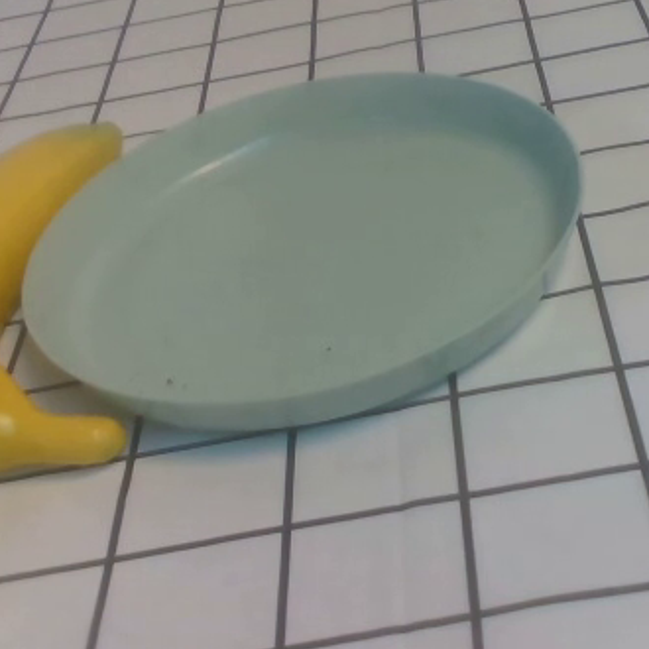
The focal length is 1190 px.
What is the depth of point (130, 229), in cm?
44.4
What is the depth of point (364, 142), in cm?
47.1
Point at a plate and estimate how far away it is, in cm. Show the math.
Pixel: (315, 248)
Endpoints: (26, 313), (576, 196)
Size in pixels = sqrt((576 - 26)^2 + (313 - 196)^2) = 562 px
True size ≈ 18.4 cm
Distance = focal length * true size / size in pixels = 1190 * 18.4 / 562 = 39.0 cm
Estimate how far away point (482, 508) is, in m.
0.317
